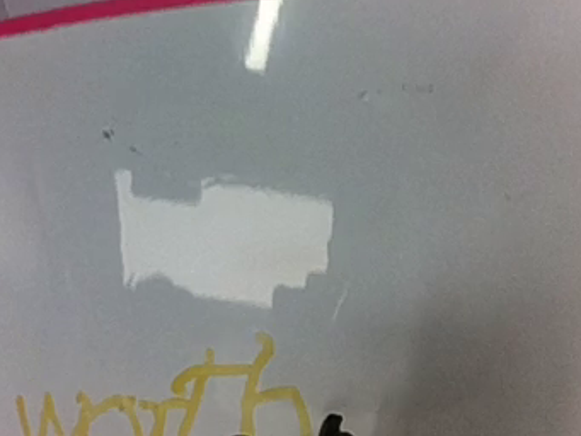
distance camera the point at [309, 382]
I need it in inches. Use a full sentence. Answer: The z-distance from the camera to the point at [309, 382] is 6.4 in.
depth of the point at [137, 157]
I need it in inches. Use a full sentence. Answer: The depth of the point at [137, 157] is 6.5 in.
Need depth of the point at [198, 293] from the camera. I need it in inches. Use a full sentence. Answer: The distance from the camera to the point at [198, 293] is 6.5 in.
